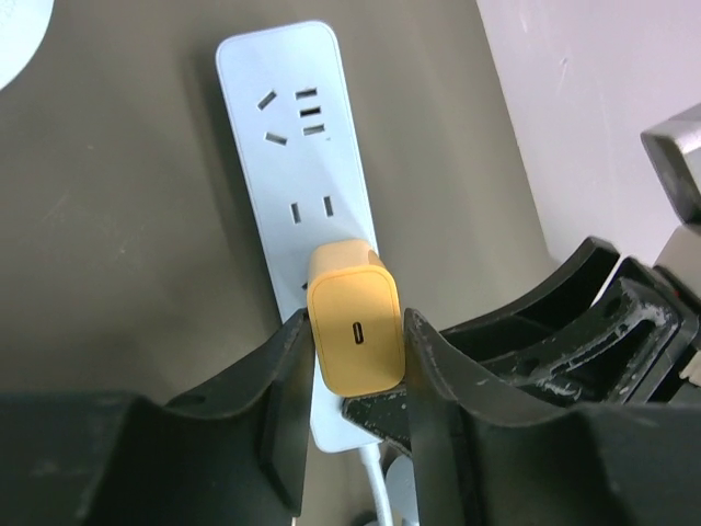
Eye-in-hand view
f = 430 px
Input: What's the distance to the spot at pixel (x=586, y=366) from the camera position in m?
Output: Approx. 0.136m
Input: Which object, the spot at pixel (x=200, y=218) or the spot at pixel (x=108, y=275), has more distance to the camera?
Output: The spot at pixel (x=200, y=218)
Input: checking depth order, the spot at pixel (x=324, y=294) or the spot at pixel (x=248, y=203) nearer the camera?
Output: The spot at pixel (x=324, y=294)
Input: which one closer to camera, the spot at pixel (x=237, y=445) or the spot at pixel (x=310, y=319)?
Output: The spot at pixel (x=237, y=445)
Input: I want to know how far the spot at pixel (x=237, y=445) is from the spot at pixel (x=324, y=294). In m, please.
Output: Approx. 0.072m
